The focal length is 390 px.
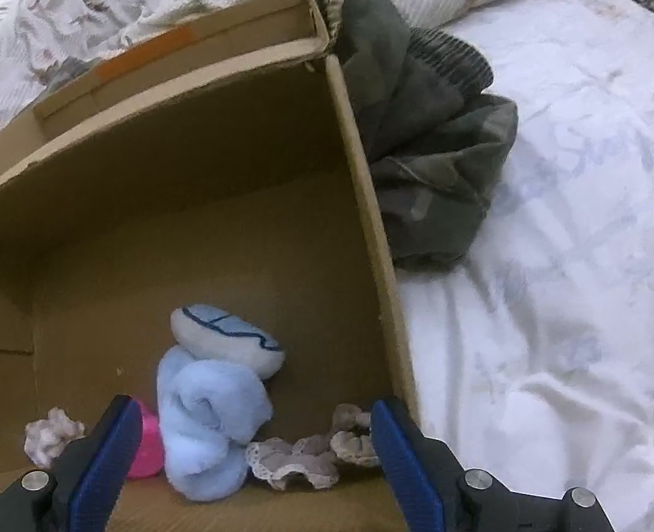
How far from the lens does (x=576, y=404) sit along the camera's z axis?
0.182m

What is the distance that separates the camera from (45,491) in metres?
0.056

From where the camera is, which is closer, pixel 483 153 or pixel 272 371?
pixel 272 371

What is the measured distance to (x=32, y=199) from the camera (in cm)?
18.1

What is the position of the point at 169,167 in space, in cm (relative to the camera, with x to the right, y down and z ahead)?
(-8.5, -5.6, 19.8)

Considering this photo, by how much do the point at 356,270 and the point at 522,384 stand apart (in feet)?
0.395

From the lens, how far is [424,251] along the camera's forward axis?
0.231 m

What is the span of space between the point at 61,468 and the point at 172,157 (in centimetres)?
16.5

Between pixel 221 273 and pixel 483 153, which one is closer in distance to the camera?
pixel 483 153

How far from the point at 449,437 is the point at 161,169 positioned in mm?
215

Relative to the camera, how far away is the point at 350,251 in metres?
0.227

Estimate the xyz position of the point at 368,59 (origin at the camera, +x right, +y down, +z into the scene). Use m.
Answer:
(0.029, -0.120, 0.205)

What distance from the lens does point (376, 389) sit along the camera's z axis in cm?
20.3

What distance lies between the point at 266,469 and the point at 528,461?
5.67 inches

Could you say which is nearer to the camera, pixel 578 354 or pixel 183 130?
pixel 183 130

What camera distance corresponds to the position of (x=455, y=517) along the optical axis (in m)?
0.066

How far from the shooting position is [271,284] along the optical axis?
229 mm

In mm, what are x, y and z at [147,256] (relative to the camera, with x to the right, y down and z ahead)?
(-123, -8, 248)

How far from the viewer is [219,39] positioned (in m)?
0.281

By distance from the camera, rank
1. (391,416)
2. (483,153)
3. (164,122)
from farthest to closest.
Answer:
(483,153) → (164,122) → (391,416)

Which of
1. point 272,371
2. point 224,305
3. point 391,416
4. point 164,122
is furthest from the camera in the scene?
point 224,305

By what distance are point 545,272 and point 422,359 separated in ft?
0.330

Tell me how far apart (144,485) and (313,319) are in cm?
14.1
